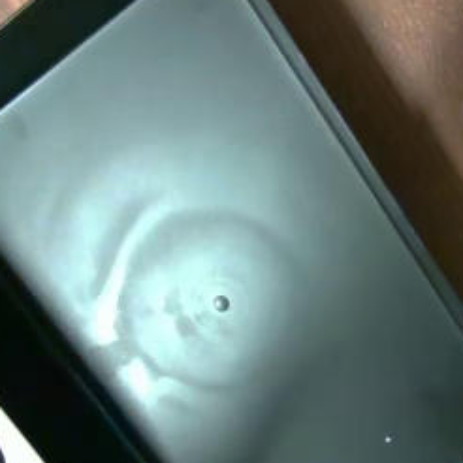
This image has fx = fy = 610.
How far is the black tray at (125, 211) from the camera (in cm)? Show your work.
True size ≈ 18.6 cm
Edges: (18, 424), (383, 188)
Apparent size = √((383 − 18)² + (424 − 188)²) = 435 px
Depth = focal length × true size ÷ apparent size = 610 × 18.6 ÷ 435 = 26.1 cm
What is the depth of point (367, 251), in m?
0.259
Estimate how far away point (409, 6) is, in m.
0.235
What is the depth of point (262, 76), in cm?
24.6
